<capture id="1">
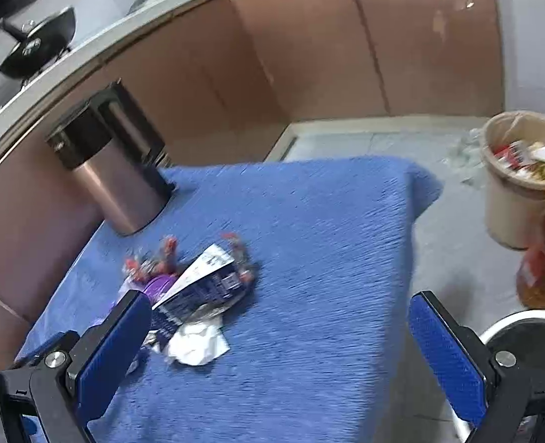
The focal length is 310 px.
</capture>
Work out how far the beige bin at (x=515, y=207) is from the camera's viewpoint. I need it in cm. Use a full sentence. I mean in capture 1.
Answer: Relative to the camera, the beige bin at (x=515, y=207) sits at a depth of 53.3 centimetres.
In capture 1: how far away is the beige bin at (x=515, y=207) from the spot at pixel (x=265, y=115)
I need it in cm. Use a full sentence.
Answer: A straight line from the spot at pixel (x=265, y=115) to the beige bin at (x=515, y=207) would be 94.9 centimetres long.
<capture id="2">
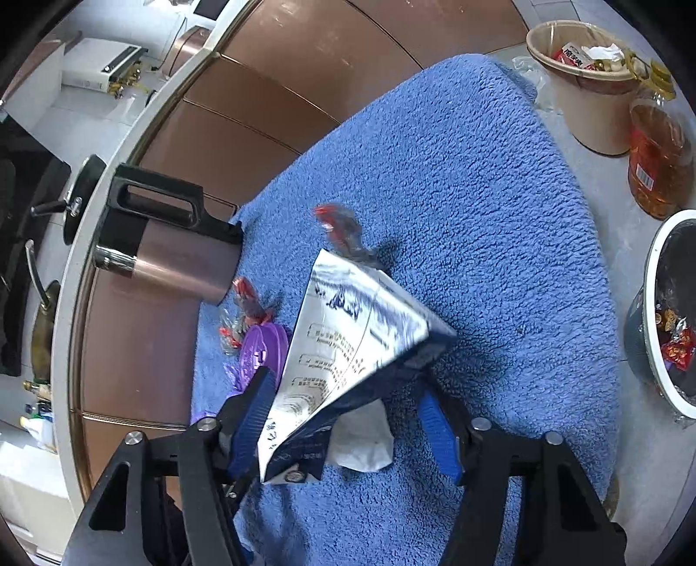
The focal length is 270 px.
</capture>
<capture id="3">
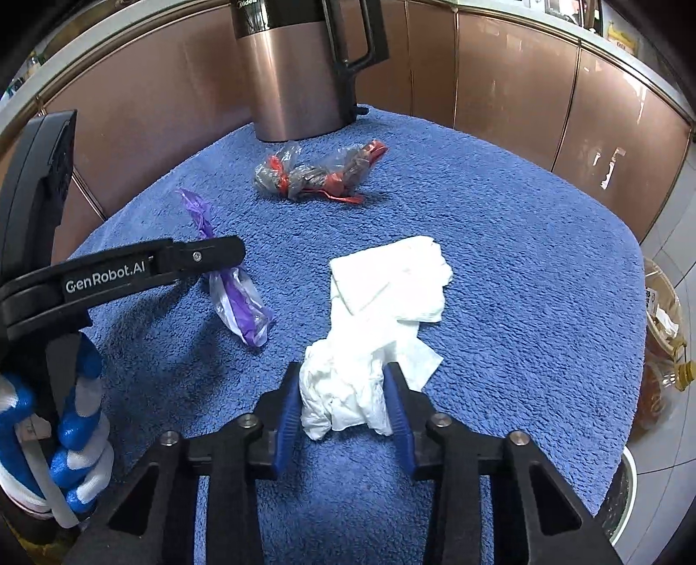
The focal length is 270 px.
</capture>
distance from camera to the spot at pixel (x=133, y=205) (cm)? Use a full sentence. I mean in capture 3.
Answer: From the lens, the spot at pixel (x=133, y=205) is about 27.7 centimetres away.
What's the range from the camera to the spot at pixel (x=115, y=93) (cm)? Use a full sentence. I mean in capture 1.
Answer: In camera coordinates, the spot at pixel (x=115, y=93) has a depth of 39.5 centimetres.
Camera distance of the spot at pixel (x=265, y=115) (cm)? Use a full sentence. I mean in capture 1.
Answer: Seen from the camera, the spot at pixel (x=265, y=115) lies at a depth of 117.7 centimetres.
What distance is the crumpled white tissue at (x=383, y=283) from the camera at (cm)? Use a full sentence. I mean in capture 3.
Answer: The scene depth at the crumpled white tissue at (x=383, y=283) is 14.4 centimetres.
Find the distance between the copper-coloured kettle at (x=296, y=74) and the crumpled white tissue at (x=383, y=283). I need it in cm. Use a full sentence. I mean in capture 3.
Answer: From the copper-coloured kettle at (x=296, y=74) to the crumpled white tissue at (x=383, y=283) it is 28.0 centimetres.
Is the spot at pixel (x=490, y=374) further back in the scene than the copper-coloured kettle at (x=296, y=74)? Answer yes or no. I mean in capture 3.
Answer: No
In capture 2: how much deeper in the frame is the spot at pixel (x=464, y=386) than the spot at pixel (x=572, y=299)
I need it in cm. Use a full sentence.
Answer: The difference in camera distance, the spot at pixel (x=464, y=386) minus the spot at pixel (x=572, y=299), is 3.1 centimetres.
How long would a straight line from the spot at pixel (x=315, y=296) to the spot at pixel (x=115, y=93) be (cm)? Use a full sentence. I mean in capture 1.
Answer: The distance of the spot at pixel (x=315, y=296) from the spot at pixel (x=115, y=93) is about 40.0 centimetres.
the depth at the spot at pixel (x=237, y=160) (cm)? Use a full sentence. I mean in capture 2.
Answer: The spot at pixel (x=237, y=160) has a depth from the camera of 65.1 centimetres.
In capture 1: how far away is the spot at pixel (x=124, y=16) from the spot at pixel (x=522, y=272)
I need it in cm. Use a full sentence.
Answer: Going straight from the spot at pixel (x=522, y=272) to the spot at pixel (x=124, y=16) covers 176.5 centimetres.
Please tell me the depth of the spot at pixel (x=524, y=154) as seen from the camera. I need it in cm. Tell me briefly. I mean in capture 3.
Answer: The depth of the spot at pixel (x=524, y=154) is 71.5 centimetres.
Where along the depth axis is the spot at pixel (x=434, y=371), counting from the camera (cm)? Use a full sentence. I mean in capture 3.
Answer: The z-distance from the camera to the spot at pixel (x=434, y=371) is 12.3 centimetres.
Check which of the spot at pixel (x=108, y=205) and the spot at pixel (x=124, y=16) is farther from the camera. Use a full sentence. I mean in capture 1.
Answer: Between the spot at pixel (x=108, y=205) and the spot at pixel (x=124, y=16), the object deeper in the scene is the spot at pixel (x=124, y=16).
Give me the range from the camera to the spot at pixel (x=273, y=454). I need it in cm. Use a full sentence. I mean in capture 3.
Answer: The range from the camera to the spot at pixel (x=273, y=454) is 6.6 centimetres.
